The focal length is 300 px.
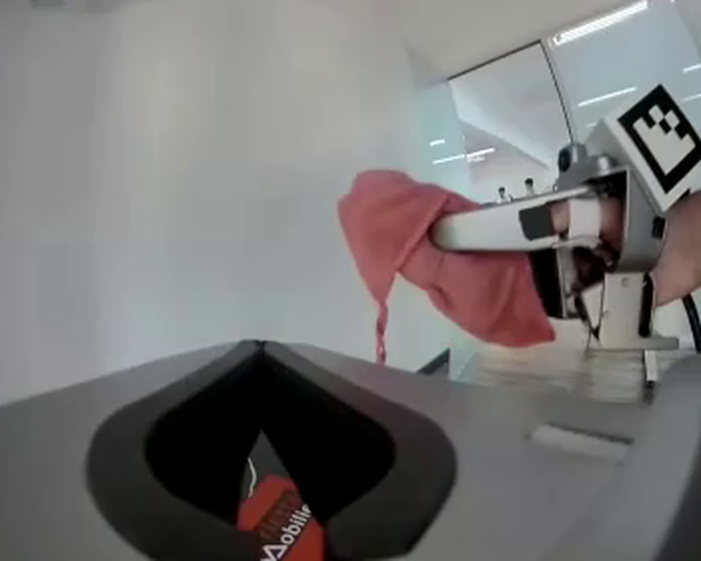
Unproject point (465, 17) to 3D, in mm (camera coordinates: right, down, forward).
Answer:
(1128, -2064, 1955)

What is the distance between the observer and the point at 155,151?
0.803m

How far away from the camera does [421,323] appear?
2024 millimetres

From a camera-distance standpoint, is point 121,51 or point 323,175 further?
point 323,175

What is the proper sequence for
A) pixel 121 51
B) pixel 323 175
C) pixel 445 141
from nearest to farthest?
1. pixel 121 51
2. pixel 323 175
3. pixel 445 141

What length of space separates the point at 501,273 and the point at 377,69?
2.029 m

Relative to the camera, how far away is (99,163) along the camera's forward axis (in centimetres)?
67.7

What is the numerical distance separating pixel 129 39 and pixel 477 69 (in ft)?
9.670

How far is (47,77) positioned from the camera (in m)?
0.492

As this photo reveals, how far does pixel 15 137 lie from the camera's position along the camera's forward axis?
46.8cm

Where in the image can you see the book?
(285, 557)

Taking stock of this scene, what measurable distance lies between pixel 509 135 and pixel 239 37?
10.469 feet

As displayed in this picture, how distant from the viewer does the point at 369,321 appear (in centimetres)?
161.6

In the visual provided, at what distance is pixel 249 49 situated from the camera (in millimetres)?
1026

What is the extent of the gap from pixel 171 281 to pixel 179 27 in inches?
40.69

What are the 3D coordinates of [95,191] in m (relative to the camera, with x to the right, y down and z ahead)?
(-0.775, -0.237, 0.682)

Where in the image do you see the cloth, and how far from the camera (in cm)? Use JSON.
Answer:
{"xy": [441, 265], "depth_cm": 22.0}

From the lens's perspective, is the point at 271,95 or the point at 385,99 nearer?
the point at 271,95

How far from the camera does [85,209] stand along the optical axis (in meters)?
0.669
